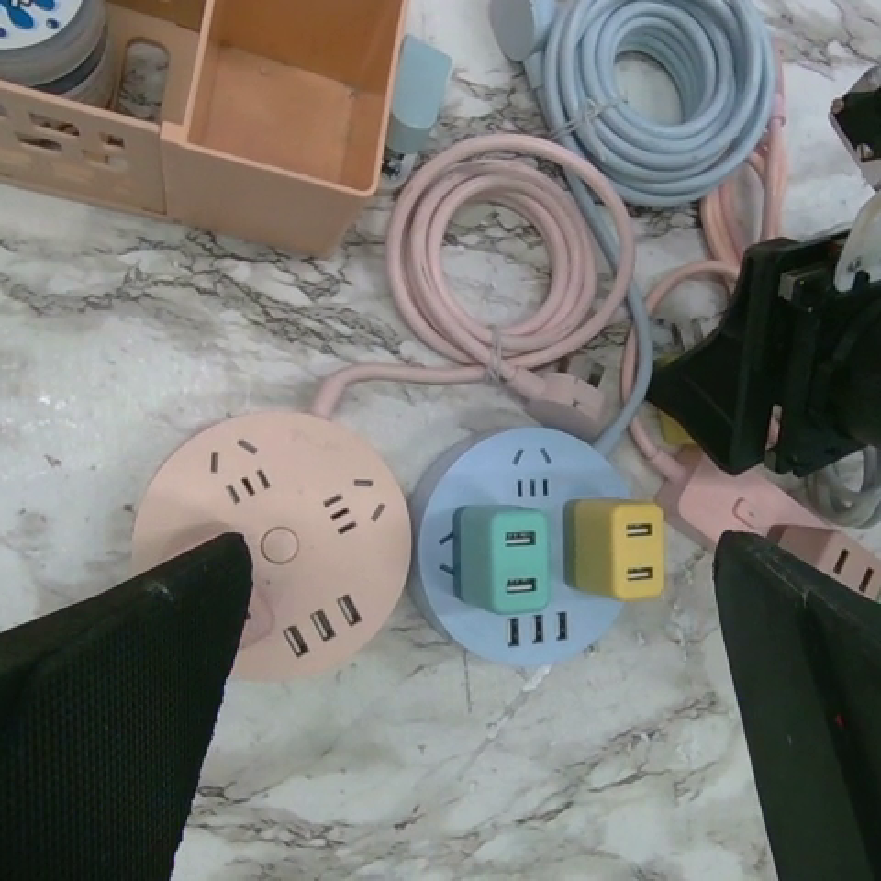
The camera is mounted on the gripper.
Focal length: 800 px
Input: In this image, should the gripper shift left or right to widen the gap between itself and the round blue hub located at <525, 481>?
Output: left
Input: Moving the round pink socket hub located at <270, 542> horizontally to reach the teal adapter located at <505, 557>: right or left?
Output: right
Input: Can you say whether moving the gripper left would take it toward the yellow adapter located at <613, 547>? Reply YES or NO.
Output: NO
